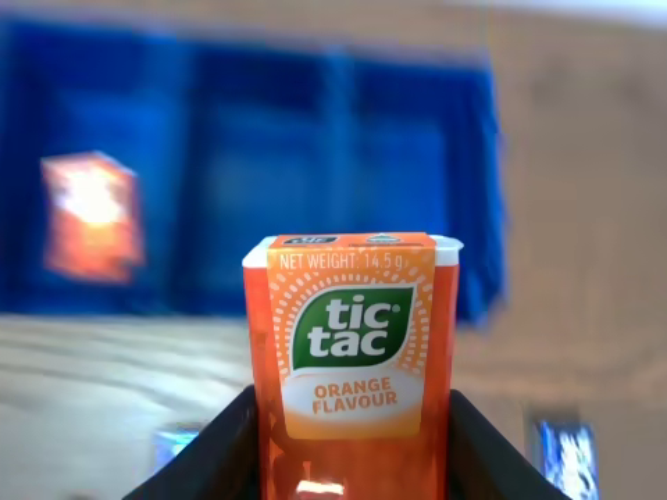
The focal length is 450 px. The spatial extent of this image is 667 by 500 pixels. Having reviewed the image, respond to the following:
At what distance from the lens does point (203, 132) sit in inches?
13.15

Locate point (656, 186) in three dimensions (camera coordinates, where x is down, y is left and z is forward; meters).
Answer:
(-0.056, -0.284, 0.385)

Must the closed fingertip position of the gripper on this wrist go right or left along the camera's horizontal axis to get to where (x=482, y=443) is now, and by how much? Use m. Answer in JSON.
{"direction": "right", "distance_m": 0.020}

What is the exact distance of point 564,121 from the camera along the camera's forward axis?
386 mm

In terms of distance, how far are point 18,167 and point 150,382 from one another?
160mm

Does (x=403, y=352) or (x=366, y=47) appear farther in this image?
(x=366, y=47)

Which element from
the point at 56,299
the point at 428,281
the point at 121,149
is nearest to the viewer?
the point at 428,281

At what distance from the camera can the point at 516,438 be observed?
0.321m

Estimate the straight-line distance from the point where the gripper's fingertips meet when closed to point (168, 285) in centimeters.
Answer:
23.2

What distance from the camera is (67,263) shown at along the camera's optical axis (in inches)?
11.56

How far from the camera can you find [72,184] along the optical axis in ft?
0.968

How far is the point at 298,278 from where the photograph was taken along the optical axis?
0.079 m

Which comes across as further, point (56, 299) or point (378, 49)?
point (378, 49)

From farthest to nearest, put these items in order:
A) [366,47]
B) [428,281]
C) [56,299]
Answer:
[366,47], [56,299], [428,281]

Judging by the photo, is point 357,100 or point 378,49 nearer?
point 357,100

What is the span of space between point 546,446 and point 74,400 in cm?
31.1

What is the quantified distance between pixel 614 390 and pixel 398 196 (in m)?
0.224

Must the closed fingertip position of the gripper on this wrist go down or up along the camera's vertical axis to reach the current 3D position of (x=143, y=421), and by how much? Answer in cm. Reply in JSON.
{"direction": "down", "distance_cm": 7.5}

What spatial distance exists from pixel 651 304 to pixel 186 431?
368 mm

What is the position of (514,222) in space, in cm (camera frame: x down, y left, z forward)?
(-2.2, -14.6, 35.9)

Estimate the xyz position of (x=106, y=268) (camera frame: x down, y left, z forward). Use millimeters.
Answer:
(12, 146, 293)

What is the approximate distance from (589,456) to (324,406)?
30.1cm

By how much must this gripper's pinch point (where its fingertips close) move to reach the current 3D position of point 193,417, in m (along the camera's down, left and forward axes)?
(0.074, 0.094, 0.200)

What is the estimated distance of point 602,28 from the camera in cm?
41.4

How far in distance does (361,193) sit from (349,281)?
10.55 inches

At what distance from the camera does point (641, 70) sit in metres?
0.411

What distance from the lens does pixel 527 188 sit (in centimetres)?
36.7
